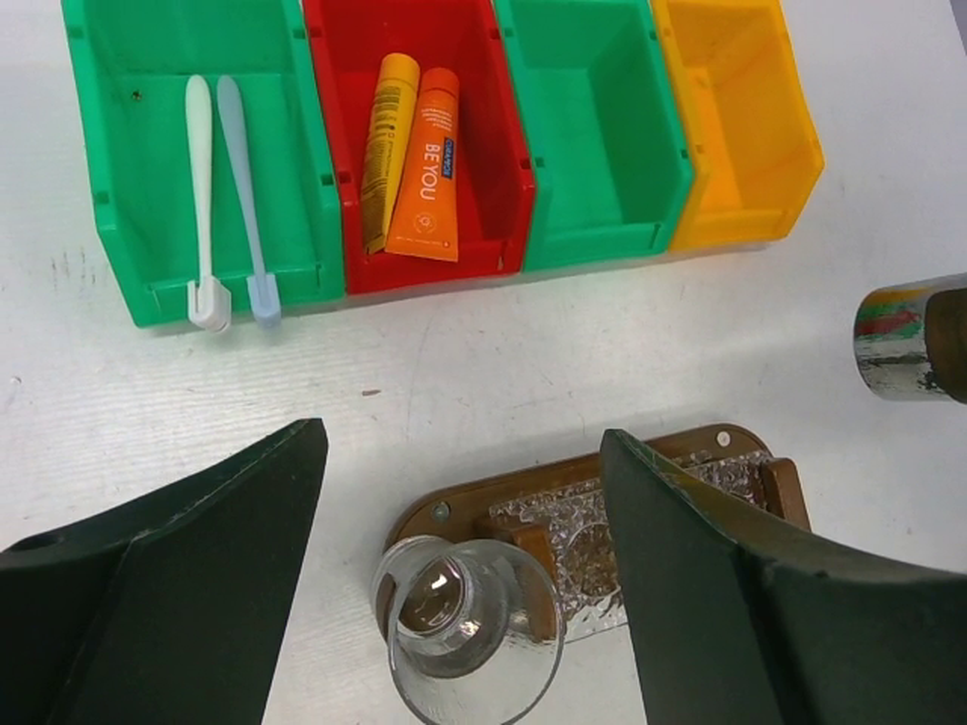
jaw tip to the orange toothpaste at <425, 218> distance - 10.1 inches
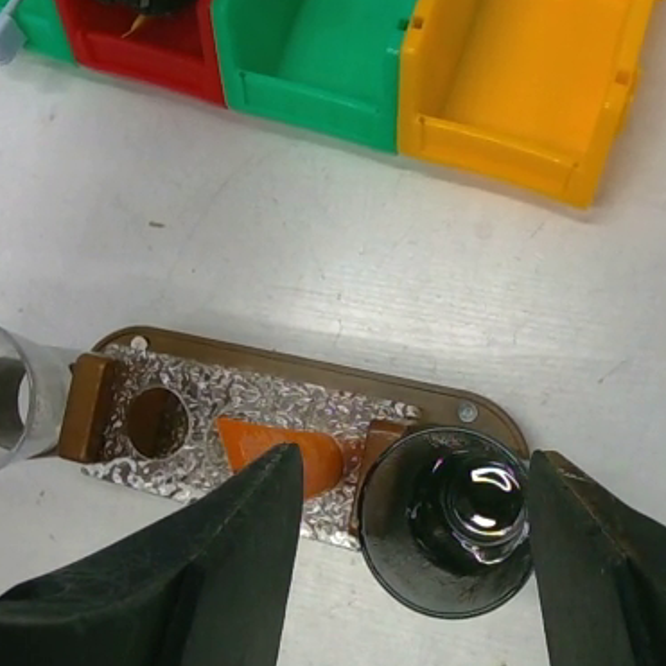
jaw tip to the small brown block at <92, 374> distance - 11.5 inches
